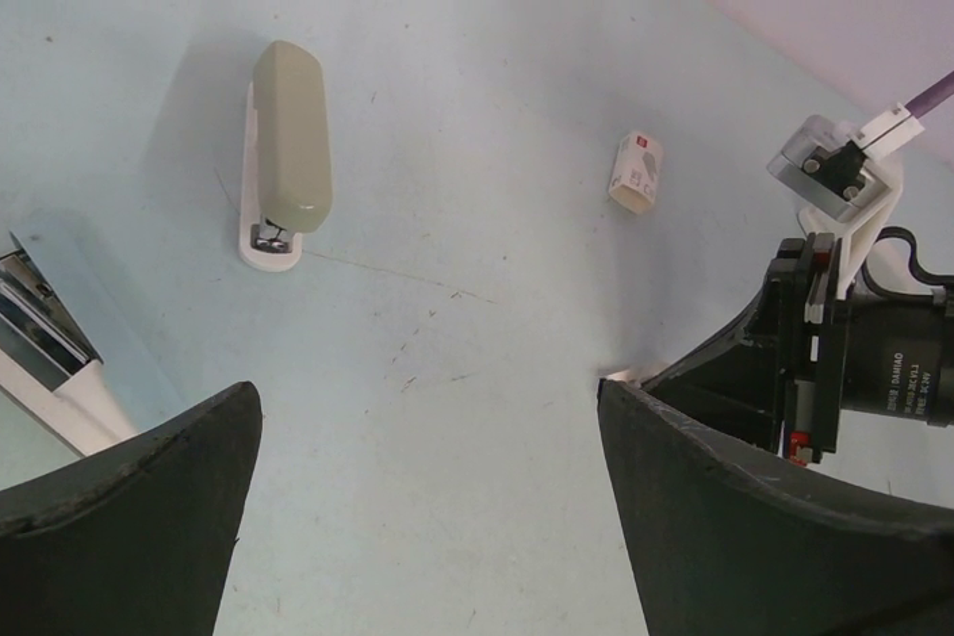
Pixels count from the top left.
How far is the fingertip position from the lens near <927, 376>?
About 23.0 cm.
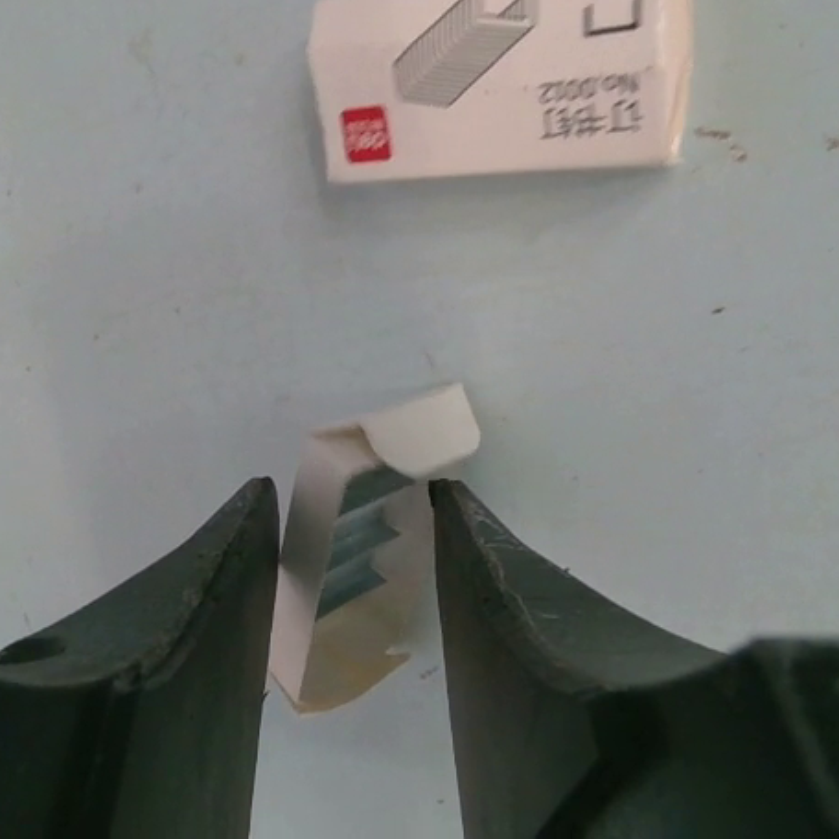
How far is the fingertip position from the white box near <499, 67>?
About 7.8 cm.
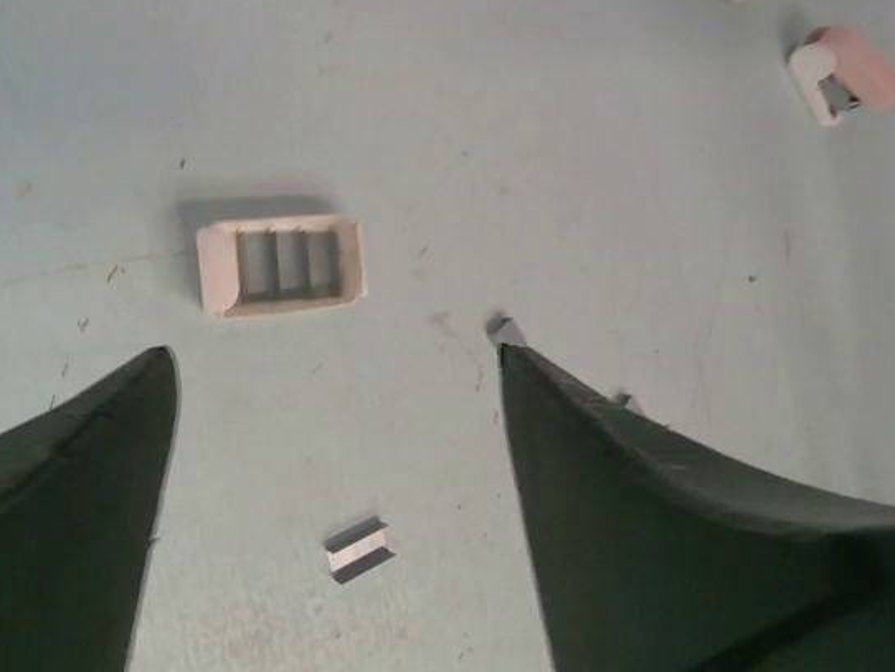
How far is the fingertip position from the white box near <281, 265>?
About 12.2 cm.
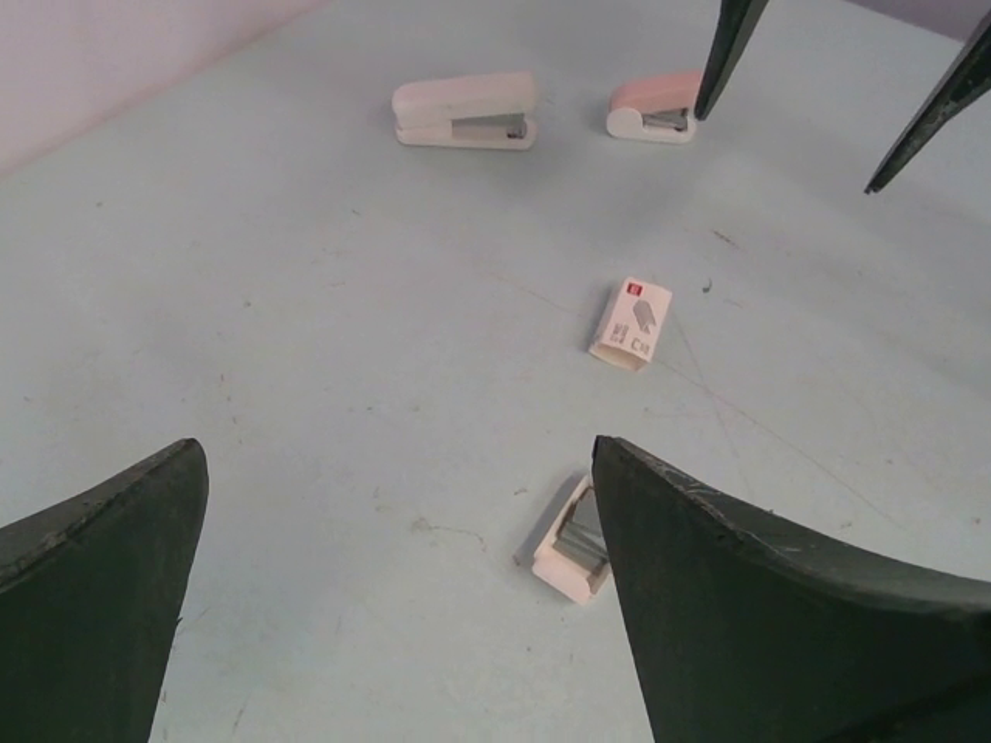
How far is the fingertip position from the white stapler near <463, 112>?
About 38.9 cm.
